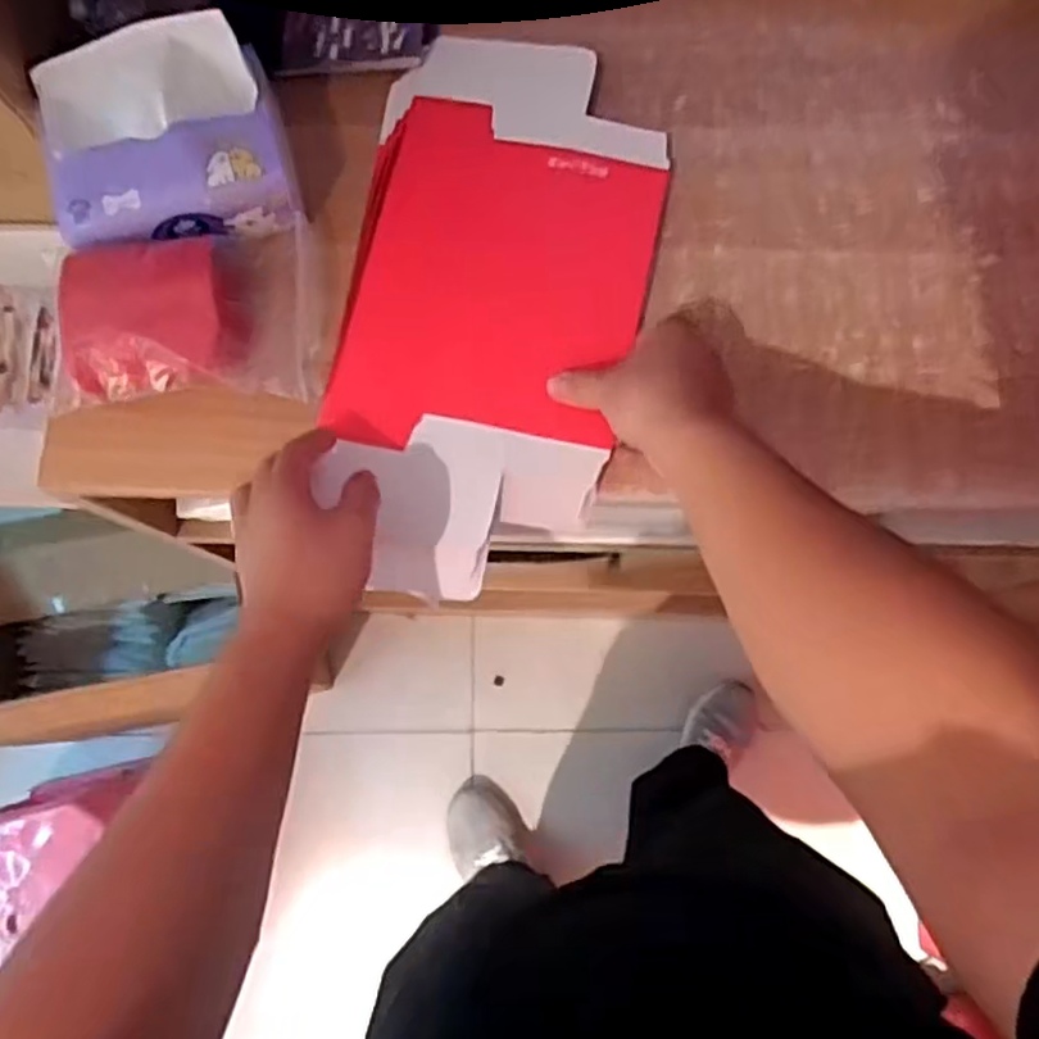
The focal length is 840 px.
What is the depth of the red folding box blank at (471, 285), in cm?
52.4
